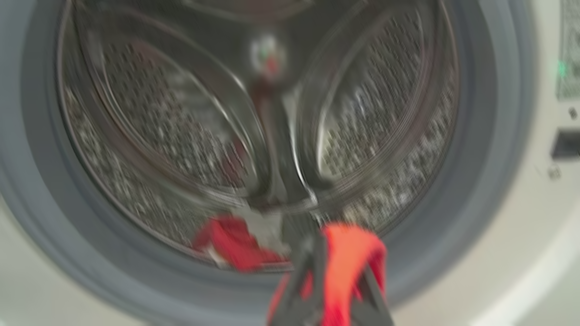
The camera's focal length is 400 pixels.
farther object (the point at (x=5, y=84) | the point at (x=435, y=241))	point at (x=435, y=241)
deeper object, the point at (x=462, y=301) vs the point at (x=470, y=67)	point at (x=462, y=301)
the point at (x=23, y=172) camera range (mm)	229
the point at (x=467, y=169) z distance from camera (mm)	258
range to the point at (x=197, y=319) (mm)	283
